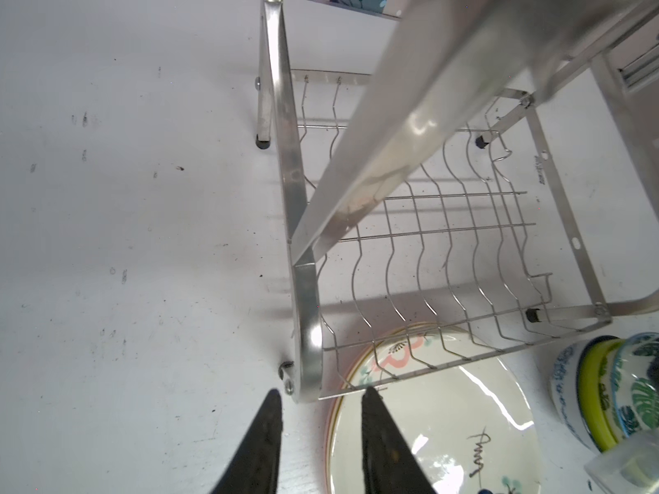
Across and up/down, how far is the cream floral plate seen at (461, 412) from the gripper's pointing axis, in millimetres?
The in-plane displacement from the gripper axis to the cream floral plate seen at (461, 412) amounts to 134 mm right and 165 mm down.
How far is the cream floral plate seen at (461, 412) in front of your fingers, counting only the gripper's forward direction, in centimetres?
Depth-wise, along the approach, the cream floral plate seen at (461, 412) lies in front of the fingers by 10.3 cm.
